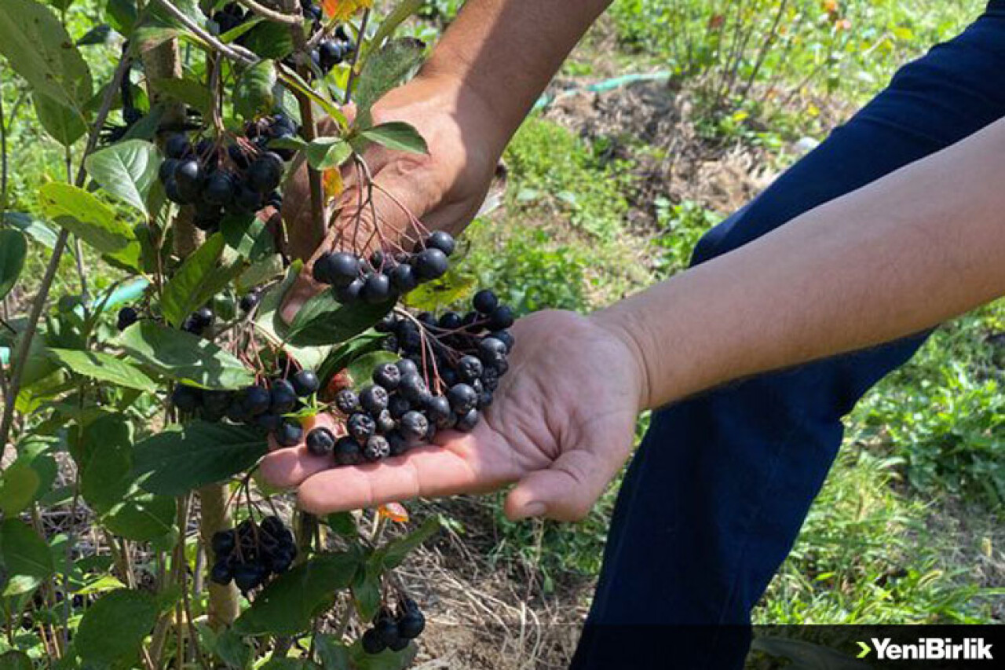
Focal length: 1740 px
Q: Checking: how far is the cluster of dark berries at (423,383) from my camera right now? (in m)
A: 0.781 metres.
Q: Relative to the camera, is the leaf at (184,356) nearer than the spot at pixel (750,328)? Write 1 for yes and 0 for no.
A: 1
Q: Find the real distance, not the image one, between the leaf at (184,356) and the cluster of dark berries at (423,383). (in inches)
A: 4.6 inches.
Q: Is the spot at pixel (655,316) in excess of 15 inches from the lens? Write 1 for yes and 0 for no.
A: 1
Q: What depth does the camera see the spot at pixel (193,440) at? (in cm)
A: 75.3 centimetres.
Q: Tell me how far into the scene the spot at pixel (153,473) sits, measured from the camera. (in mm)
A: 741 millimetres.
